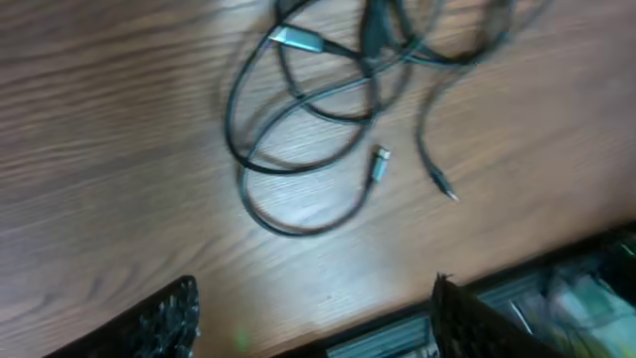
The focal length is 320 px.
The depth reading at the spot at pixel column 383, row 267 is 35.3 cm.
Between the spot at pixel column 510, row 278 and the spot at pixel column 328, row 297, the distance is 24.8 cm.
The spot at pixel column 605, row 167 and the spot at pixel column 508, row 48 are 23.4 cm apart.
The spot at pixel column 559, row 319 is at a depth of 42.2 cm.
